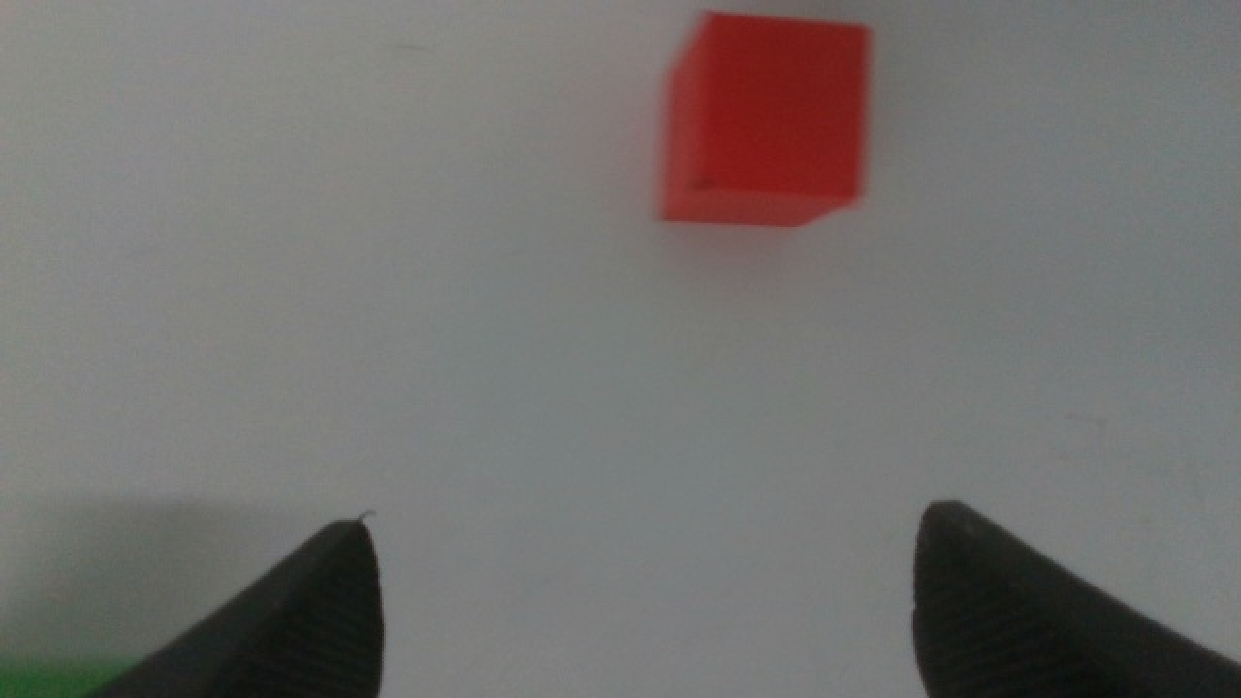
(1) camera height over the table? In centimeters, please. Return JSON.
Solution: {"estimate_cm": 28.5}
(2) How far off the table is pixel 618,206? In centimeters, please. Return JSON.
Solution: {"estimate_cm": 0.0}
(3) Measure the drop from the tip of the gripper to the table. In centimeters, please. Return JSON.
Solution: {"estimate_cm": 16.8}
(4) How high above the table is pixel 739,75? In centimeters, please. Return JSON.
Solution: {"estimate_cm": 6.2}
